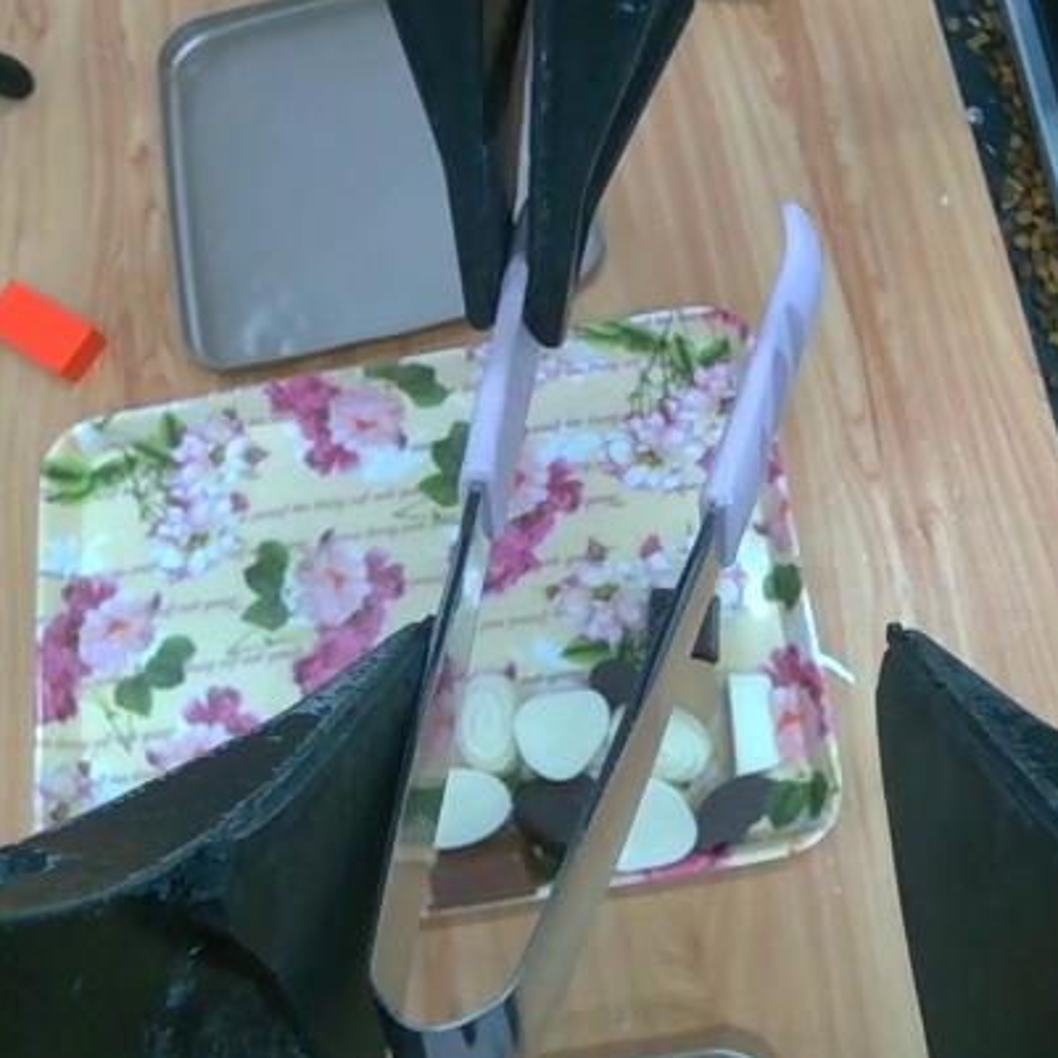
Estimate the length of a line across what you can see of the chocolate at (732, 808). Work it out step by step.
True span ≈ 3.3 cm
Edges: (697, 844), (764, 777)
Span in the image = √((764 - 697)² + (844 - 777)²) = 95 px
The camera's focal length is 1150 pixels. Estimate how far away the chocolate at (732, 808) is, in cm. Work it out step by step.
Depth = focal length × true span / span in the image = 1150 × 3.3 / 95 = 39.9 cm
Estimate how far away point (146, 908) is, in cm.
6.3
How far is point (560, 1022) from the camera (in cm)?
40.1
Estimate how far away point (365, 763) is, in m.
0.105
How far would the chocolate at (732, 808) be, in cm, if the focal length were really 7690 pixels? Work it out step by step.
Depth = focal length × true span / span in the image = 7690 × 3.3 / 95 = 267.1 cm
